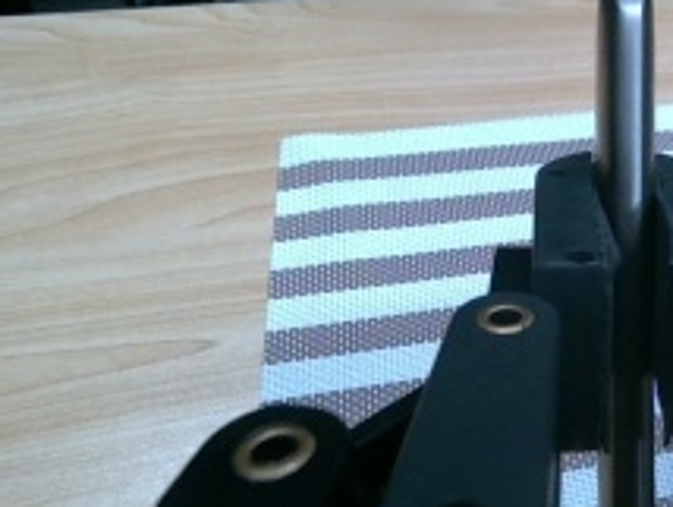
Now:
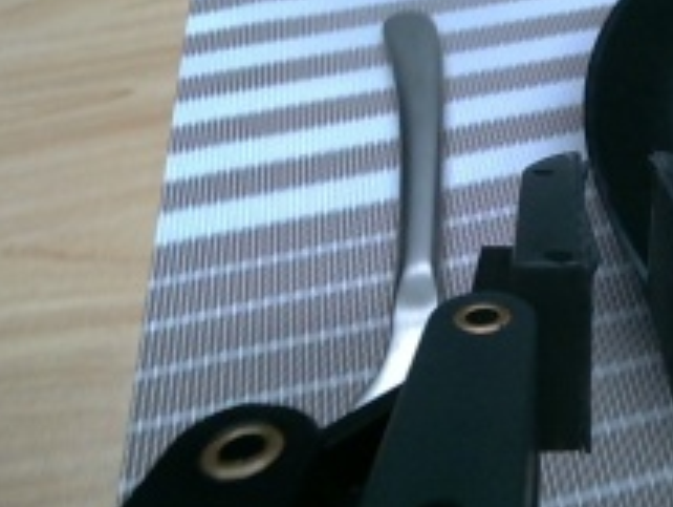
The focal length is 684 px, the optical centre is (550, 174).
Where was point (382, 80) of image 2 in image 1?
hidden
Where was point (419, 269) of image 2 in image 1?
out of view
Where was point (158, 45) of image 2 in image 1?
[243, 281]
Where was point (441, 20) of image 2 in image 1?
hidden
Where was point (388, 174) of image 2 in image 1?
hidden
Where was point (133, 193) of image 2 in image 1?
hidden
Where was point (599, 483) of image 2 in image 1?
out of view
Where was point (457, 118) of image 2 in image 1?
hidden
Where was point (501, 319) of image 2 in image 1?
on the gripper
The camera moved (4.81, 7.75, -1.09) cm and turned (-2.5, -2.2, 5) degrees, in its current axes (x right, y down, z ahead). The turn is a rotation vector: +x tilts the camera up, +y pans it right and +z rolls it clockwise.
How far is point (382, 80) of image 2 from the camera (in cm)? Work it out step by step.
Match in image 1: hidden, so can't triangulate
Depth by eye ≈ 22.1 cm
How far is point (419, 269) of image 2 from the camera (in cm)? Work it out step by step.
Match in image 1: out of view, so can't triangulate
Depth by eye ≈ 17.3 cm
